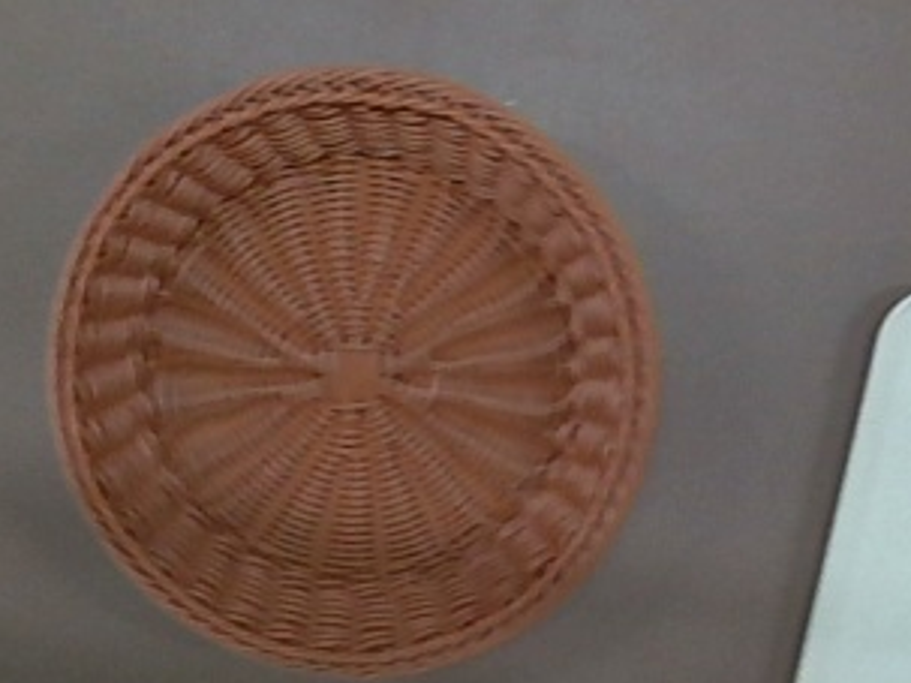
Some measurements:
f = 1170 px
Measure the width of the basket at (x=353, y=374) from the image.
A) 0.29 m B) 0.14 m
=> A)
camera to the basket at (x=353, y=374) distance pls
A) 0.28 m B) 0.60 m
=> B)
